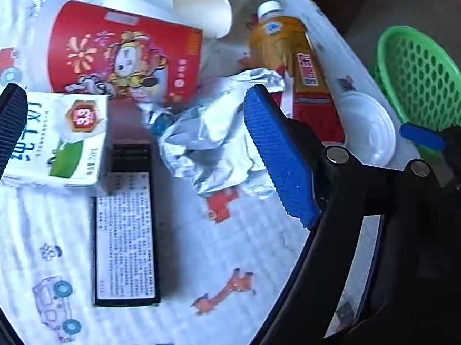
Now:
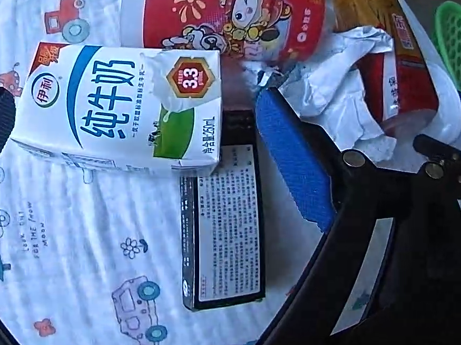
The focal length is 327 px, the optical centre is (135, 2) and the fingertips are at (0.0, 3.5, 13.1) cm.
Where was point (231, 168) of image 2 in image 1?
[127, 191]
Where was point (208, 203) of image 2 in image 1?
[105, 218]
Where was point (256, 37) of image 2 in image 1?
[138, 83]
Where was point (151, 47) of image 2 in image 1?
[55, 92]
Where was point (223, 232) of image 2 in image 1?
[118, 243]
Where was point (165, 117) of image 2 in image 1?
[61, 146]
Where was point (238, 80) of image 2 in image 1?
[132, 118]
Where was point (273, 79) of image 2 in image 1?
[164, 117]
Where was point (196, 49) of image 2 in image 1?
[91, 93]
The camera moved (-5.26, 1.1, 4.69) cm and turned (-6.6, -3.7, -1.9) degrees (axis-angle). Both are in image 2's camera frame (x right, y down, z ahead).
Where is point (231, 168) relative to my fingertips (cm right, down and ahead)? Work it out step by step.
Same point in image 1: (127, 191)
Lens distortion: too large to triangulate
Depth by eye ≈ 16.8 cm
Right of the camera ≈ 5.6 cm
Down from the camera ≈ 9.8 cm
Offset = (right, down, depth) - fingertips = (5.6, 9.8, 16.8) - (0.0, 3.5, 13.1) = (5.6, 6.3, 3.7) cm
Would closing now pinch that exact spot? no
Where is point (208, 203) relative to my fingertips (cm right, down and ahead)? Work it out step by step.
Same point in image 1: (105, 218)
Lens distortion: too large to triangulate
Depth by eye ≈ 15.3 cm
Right of the camera ≈ 4.0 cm
Down from the camera ≈ 11.2 cm
Offset = (right, down, depth) - fingertips = (4.0, 11.2, 15.3) - (0.0, 3.5, 13.1) = (4.0, 7.7, 2.2) cm
Would closing now pinch that exact spot? no
